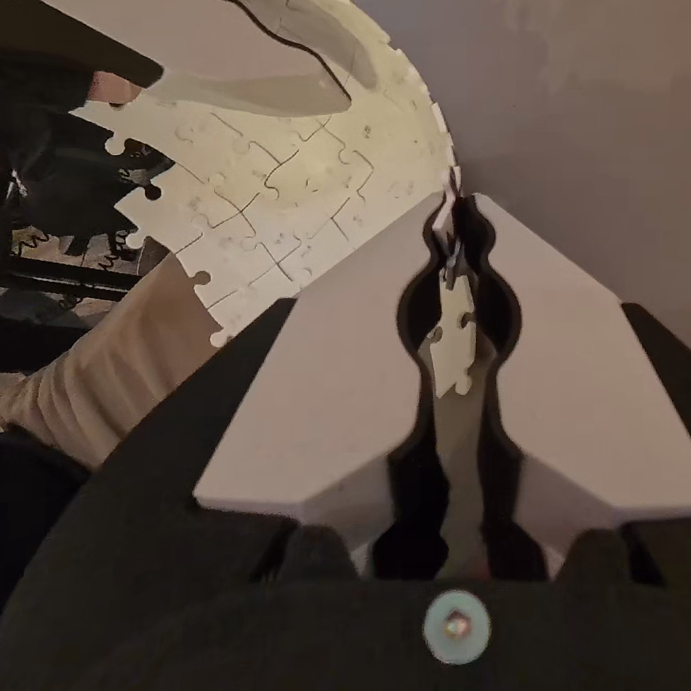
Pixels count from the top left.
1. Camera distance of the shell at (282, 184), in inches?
around 7.6 inches
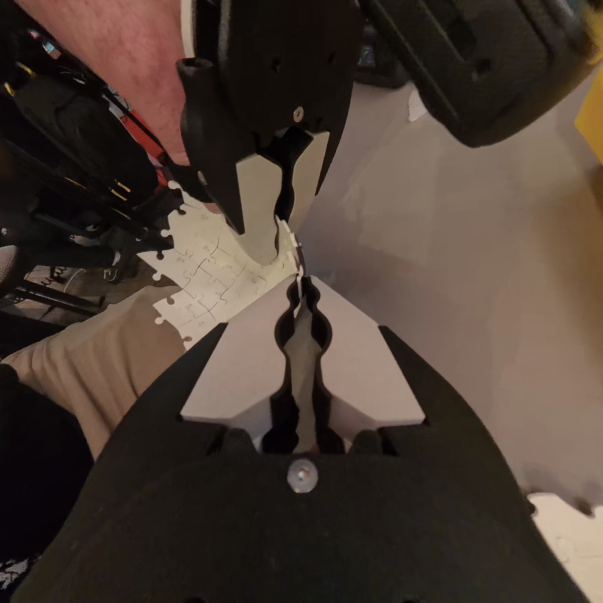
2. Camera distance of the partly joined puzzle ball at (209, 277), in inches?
around 8.0 inches
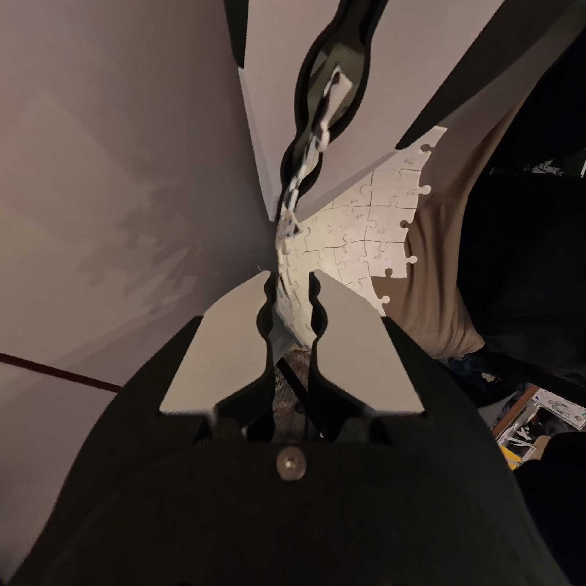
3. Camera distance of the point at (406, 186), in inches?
around 6.4 inches
